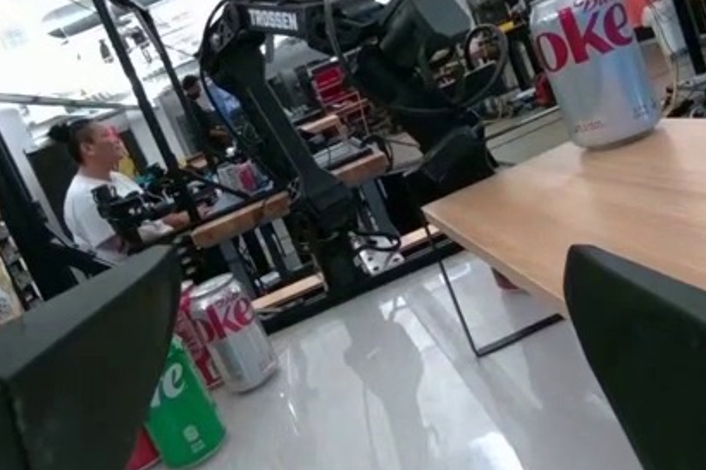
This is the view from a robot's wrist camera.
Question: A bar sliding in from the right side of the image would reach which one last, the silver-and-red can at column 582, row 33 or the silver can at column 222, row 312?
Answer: The silver can.

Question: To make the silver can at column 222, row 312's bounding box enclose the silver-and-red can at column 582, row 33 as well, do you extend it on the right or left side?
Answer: Right.

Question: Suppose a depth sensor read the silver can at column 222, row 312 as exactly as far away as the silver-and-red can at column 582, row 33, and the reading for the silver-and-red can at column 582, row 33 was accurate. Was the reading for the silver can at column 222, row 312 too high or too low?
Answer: Too low.

